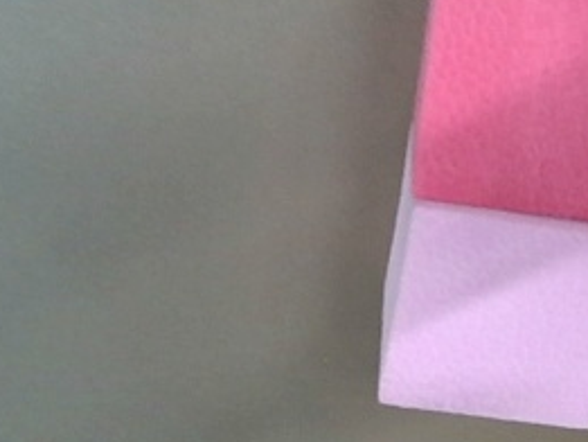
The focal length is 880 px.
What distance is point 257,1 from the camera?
252 mm

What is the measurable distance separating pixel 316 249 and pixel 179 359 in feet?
0.214

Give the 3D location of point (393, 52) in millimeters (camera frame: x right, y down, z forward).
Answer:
(29, -49, 252)

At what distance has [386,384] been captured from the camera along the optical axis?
0.226 m

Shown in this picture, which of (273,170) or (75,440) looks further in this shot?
(75,440)

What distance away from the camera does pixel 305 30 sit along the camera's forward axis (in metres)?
0.253

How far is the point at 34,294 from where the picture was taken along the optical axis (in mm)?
305

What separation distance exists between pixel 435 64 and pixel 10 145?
0.147m

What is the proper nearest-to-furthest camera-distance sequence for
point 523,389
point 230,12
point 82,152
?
point 523,389 → point 230,12 → point 82,152

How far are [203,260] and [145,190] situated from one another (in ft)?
0.095

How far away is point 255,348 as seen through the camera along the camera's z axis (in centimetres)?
30.4

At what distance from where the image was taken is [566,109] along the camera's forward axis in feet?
0.632

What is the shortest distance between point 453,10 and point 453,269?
6.2 cm

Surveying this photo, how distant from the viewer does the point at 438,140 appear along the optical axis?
0.200 meters

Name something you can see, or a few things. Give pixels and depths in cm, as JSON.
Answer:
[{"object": "red cube", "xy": [553, 68], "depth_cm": 18.9}]

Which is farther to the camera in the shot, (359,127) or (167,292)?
(167,292)

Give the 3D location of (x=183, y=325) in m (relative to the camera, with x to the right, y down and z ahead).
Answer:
(-0.036, 0.035, 0.304)

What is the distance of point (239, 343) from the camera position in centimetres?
30.4
